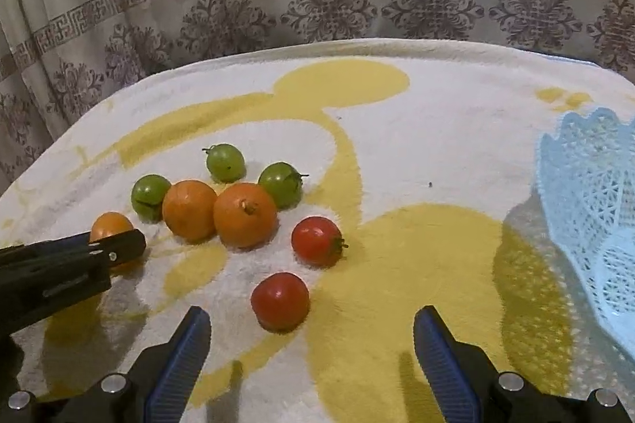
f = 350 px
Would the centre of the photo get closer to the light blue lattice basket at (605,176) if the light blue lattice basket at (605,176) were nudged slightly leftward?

yes

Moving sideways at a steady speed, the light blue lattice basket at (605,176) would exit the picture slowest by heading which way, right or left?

left

